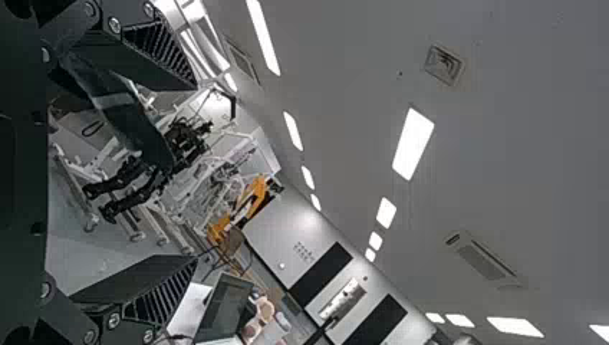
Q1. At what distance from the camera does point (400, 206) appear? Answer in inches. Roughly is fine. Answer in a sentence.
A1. Relative to the camera, point (400, 206) sits at a depth of 186 in.

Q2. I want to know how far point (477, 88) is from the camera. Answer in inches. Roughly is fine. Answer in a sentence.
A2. Point (477, 88) has a depth from the camera of 85 in.

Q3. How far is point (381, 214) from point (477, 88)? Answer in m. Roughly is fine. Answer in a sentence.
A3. The 3D distance between point (381, 214) and point (477, 88) comes to 3.59 m.

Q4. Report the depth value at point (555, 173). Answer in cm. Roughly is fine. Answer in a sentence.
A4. From the viewpoint of this photo, point (555, 173) is 213 cm away.

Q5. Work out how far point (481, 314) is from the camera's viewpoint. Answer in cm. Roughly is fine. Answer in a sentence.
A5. Along the camera's viewing axis, point (481, 314) is 520 cm out.

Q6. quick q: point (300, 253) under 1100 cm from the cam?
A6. yes

